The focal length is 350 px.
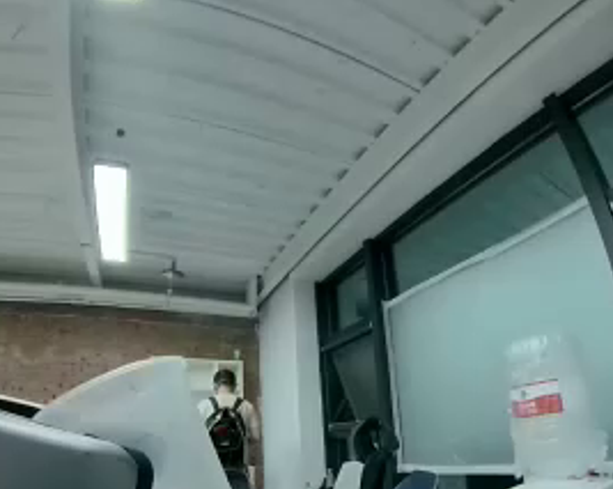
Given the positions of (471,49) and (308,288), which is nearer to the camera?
(471,49)

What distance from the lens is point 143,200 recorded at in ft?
8.90

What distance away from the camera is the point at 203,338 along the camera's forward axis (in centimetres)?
378.9

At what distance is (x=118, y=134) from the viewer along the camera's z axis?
213.3 cm

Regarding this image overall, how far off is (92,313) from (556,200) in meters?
4.16

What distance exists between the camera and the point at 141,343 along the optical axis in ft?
11.42

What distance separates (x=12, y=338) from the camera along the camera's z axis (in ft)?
9.70

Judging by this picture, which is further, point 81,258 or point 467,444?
point 81,258

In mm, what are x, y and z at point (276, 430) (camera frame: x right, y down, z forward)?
(-336, 1871, 3167)

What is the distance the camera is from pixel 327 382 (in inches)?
120.45

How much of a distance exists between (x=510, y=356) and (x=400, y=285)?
170.6 cm

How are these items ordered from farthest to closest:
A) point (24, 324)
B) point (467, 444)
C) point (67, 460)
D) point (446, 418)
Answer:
1. point (24, 324)
2. point (446, 418)
3. point (467, 444)
4. point (67, 460)

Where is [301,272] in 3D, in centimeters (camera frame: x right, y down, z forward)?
(-4.7, 26.4, 342.0)

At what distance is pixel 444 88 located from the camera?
73.89 inches

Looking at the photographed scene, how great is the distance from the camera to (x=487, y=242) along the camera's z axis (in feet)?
6.43

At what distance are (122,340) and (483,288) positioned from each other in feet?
11.38

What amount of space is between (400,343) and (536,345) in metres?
1.55

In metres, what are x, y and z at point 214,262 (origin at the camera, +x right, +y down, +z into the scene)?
(-0.973, 0.172, 3.682)

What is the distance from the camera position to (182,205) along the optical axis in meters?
2.82

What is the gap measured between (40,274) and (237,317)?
2.26 m

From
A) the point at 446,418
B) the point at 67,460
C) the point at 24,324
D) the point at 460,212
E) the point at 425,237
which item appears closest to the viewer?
the point at 67,460

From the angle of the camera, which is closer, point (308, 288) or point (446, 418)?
point (446, 418)

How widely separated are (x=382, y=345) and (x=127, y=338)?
2.71 metres
